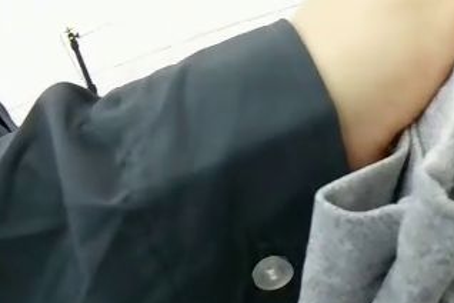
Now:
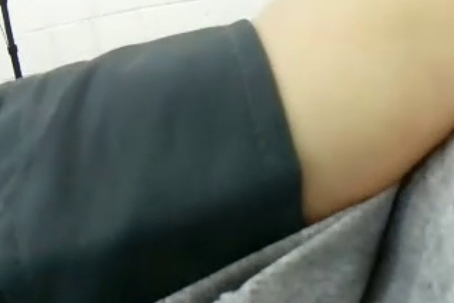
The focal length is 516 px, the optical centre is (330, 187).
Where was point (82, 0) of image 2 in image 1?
[150, 34]
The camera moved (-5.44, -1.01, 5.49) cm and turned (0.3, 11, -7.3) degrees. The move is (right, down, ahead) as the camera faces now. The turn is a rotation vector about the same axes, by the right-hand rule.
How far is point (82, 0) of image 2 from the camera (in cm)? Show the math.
Same point in image 1: (150, 34)
Lens distortion: too large to triangulate
Estimated depth ≈ 168.1 cm
